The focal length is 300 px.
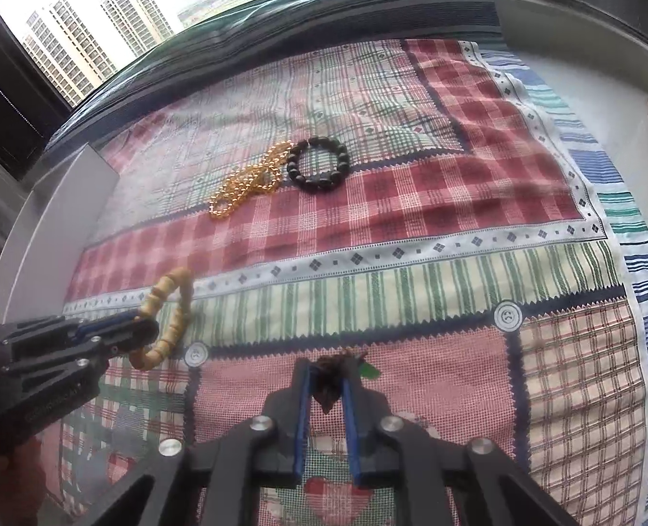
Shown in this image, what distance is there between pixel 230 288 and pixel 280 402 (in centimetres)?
17.8

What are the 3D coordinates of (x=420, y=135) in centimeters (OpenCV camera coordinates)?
(9.8, -13.2, 27.4)

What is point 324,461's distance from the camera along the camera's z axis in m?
0.163

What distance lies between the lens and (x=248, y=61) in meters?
0.451

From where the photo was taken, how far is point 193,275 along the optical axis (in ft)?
0.880

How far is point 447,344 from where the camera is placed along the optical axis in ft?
0.600

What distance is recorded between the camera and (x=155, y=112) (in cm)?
47.6

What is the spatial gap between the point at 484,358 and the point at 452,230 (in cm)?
10.5

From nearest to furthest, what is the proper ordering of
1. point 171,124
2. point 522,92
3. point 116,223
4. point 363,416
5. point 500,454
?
point 500,454 → point 363,416 → point 522,92 → point 116,223 → point 171,124

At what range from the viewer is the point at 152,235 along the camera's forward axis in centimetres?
31.6

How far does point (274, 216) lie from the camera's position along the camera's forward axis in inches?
10.75

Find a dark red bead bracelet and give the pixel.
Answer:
(329, 387)

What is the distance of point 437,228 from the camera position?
0.226 m

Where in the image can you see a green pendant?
[367, 370]

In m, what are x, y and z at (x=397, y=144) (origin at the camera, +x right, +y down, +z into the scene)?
(0.073, -0.120, 0.274)

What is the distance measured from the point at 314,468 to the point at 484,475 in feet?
0.497

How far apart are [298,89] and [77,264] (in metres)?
0.438

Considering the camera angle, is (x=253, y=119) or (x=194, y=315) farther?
(x=253, y=119)

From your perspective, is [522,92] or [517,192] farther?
[522,92]

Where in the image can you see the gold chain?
(247, 181)
